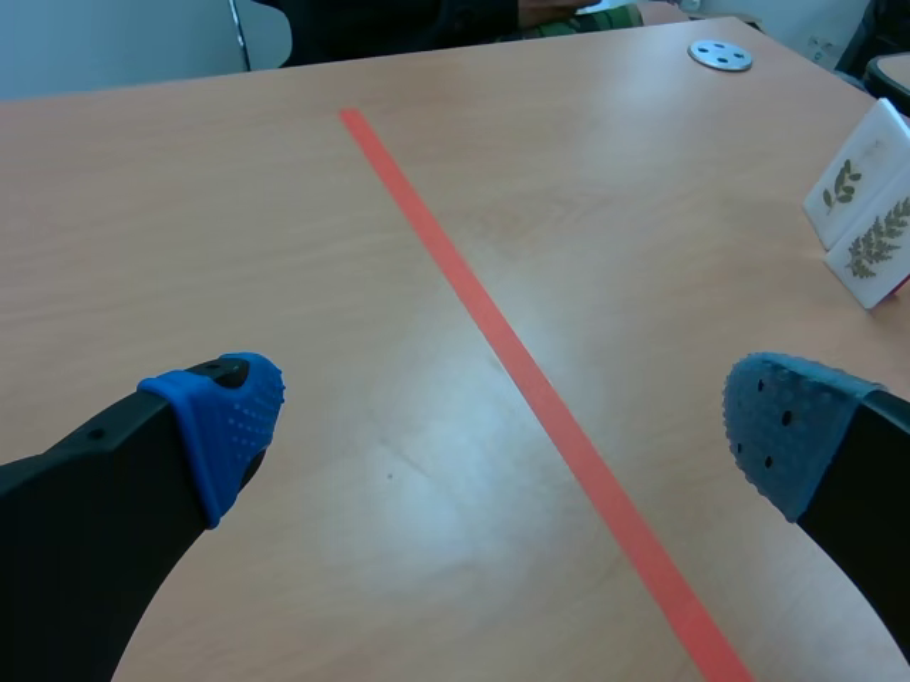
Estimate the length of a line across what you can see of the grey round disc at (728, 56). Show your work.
True size ~ 6.7 cm
Edges: (688, 50), (751, 60)
Apparent size = sqrt((751 - 688)**2 + (60 - 50)**2) = 64 px
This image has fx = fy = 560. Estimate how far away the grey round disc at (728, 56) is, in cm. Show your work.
Depth = focal length * true size / apparent size = 560 * 6.7 / 64 = 58.6 cm
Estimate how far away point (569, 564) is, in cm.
26.2
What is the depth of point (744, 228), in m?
0.426
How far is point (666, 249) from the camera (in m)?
0.403
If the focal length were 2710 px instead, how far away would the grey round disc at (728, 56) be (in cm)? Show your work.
Depth = focal length * true size / apparent size = 2710 * 6.7 / 64 = 283.7 cm
